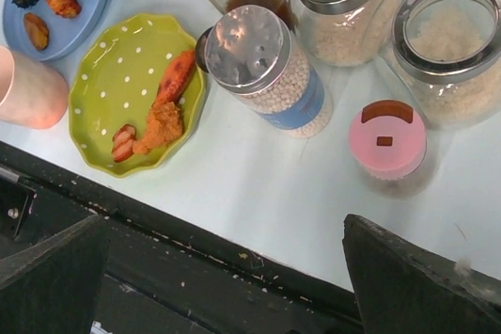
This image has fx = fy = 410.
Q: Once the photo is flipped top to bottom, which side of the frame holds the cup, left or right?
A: Left.
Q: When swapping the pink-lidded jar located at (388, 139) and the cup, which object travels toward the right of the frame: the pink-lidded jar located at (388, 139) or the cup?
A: The cup.
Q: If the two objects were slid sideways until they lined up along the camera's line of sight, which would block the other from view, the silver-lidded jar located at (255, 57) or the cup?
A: The silver-lidded jar.
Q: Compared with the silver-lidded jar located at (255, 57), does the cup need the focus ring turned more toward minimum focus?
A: No.
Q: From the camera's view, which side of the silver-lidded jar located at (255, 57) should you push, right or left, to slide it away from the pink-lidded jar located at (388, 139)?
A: Right.
